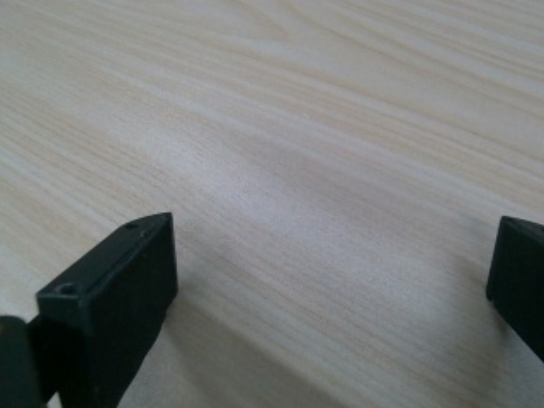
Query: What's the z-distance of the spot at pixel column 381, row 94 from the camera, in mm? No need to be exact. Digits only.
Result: 134
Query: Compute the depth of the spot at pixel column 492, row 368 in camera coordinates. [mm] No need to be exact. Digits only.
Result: 90
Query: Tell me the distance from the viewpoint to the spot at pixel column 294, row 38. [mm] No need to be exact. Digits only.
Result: 150
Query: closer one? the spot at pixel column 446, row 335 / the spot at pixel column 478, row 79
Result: spot at pixel column 446, row 335
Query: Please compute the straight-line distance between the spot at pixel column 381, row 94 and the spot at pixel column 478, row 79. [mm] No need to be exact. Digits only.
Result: 38
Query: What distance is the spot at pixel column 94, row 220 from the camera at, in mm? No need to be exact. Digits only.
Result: 117
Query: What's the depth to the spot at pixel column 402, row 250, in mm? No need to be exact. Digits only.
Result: 106
